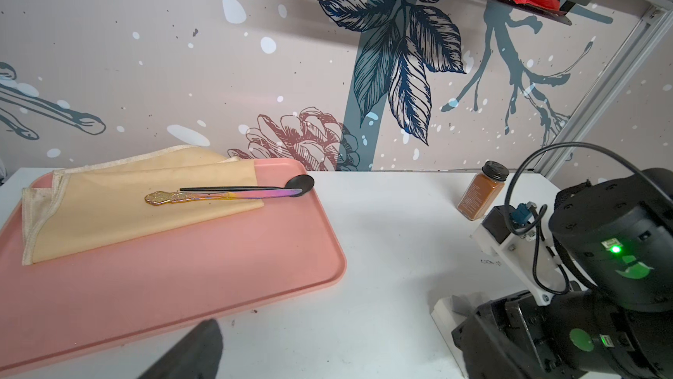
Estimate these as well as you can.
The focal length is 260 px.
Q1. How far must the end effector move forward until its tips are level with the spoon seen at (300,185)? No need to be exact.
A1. approx. 14 inches

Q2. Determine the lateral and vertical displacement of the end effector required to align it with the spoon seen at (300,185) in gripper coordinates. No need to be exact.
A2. left 3 inches; down 5 inches

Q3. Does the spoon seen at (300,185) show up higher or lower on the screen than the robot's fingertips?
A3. higher

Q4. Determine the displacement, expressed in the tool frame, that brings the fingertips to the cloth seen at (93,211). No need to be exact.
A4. left 13 inches; down 4 inches; forward 9 inches

